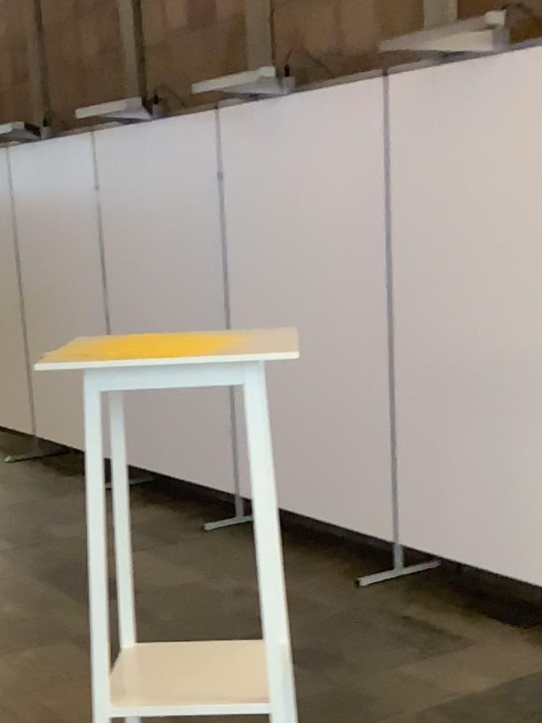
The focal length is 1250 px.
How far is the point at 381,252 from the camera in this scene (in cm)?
485

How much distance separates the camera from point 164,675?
3.08m

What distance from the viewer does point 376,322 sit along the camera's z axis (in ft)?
16.1

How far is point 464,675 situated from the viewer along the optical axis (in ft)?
12.7

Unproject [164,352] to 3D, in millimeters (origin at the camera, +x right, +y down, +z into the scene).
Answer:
(-259, -22, 3050)

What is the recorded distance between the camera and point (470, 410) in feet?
15.0

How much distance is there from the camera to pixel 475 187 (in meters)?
4.43

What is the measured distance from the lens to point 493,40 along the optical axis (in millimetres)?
4517

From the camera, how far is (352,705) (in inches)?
146

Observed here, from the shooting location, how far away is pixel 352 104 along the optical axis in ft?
16.0
